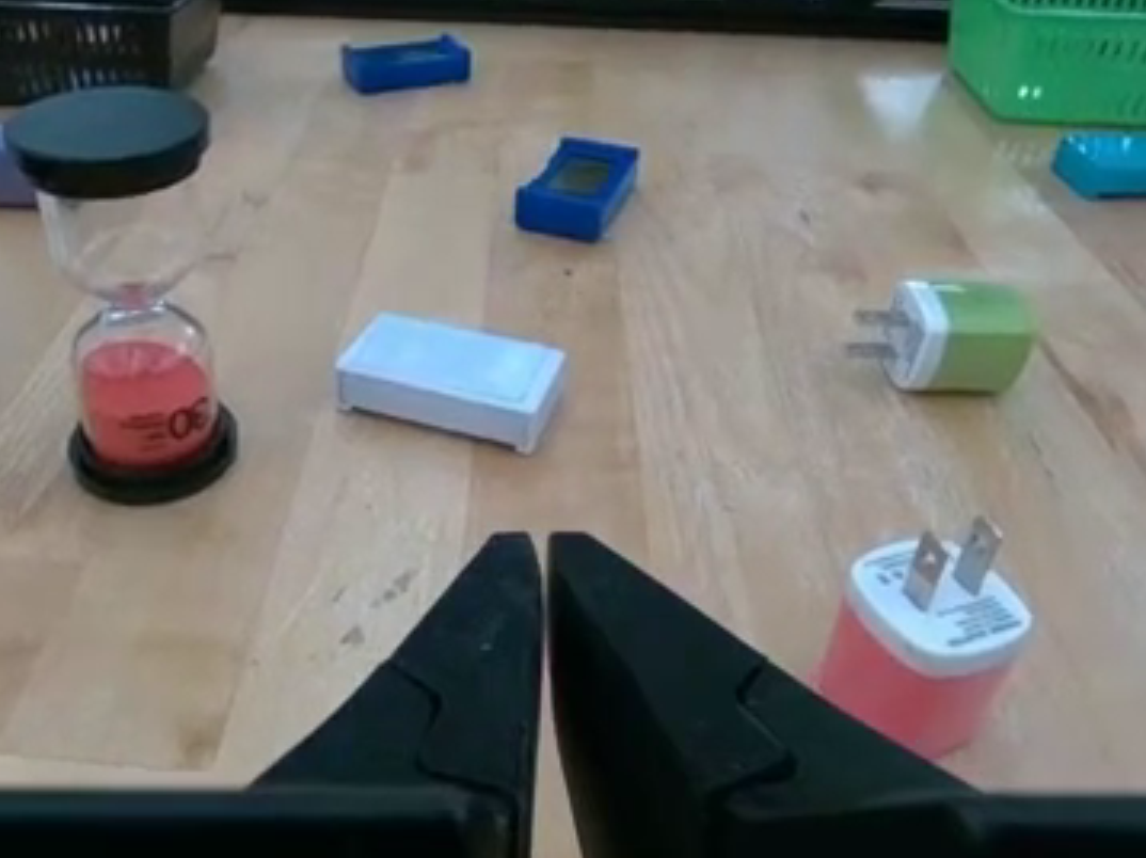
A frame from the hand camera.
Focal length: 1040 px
Q: What length does the white block have? Roughly is fine.
A: 63 mm
Q: Looking at this photo, what's the depth of the pink plug adapter at (929, 625)? Roughly is fine.
A: 197 mm
Q: Can you tell how far the white block is from the camera? Roughly is fine.
A: 295 mm
